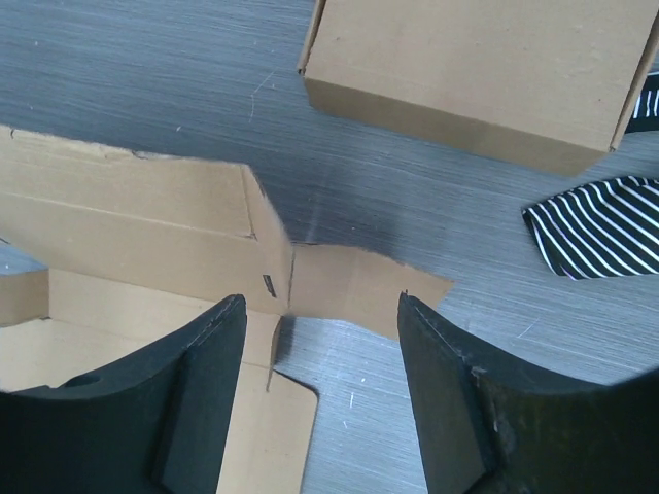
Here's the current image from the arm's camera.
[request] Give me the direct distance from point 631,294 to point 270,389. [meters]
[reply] 0.360 meters
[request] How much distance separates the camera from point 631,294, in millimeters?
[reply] 367 millimeters
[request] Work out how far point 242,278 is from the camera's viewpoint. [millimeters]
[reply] 322 millimeters
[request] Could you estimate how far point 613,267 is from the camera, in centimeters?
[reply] 34.4 centimeters
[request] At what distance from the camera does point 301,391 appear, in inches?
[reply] 16.5 inches
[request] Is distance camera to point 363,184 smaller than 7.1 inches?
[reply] no
